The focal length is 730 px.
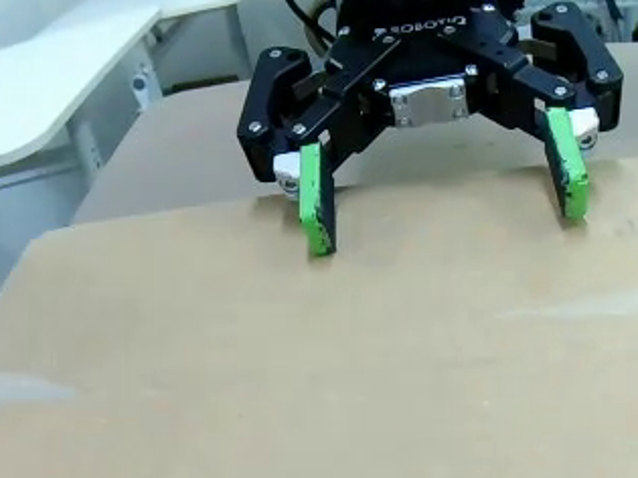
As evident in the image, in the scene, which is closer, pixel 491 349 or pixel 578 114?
pixel 491 349

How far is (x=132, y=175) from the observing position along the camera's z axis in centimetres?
61.1

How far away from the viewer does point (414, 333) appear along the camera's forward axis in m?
0.212

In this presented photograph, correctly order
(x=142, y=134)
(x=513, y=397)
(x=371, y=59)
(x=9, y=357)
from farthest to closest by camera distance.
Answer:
(x=142, y=134)
(x=371, y=59)
(x=9, y=357)
(x=513, y=397)

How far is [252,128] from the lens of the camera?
0.933ft

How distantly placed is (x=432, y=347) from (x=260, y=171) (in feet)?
0.380

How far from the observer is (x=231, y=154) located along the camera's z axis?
601mm

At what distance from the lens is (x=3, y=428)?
0.674 feet

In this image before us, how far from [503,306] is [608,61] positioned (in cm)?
11.7

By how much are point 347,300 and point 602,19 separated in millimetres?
1504

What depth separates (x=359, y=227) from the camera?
0.276 m

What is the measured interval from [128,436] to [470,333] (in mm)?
101

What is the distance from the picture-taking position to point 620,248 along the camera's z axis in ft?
0.774

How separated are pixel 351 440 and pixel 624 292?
10.2 centimetres

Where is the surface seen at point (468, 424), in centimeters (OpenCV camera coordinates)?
(3.7, 4.5, 17.3)

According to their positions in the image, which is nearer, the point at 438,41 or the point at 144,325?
the point at 144,325

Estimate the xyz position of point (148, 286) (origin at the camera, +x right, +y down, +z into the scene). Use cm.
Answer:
(-6.1, 1.6, 25.7)

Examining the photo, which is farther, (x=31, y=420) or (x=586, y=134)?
(x=586, y=134)

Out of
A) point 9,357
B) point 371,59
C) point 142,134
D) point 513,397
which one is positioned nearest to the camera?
point 513,397

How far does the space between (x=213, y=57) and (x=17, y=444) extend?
9.638 feet

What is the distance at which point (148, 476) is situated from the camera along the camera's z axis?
178 mm

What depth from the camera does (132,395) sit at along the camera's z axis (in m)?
0.207

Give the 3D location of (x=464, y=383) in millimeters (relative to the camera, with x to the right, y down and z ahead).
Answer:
(38, 37, 186)
